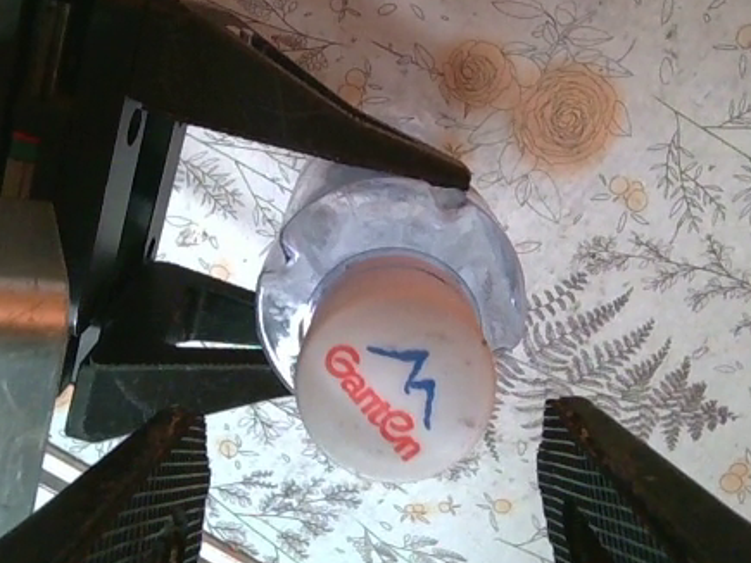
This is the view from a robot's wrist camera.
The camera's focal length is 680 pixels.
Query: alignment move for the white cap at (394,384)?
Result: 3 mm right / 4 mm up
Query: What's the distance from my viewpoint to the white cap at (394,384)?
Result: 99 mm
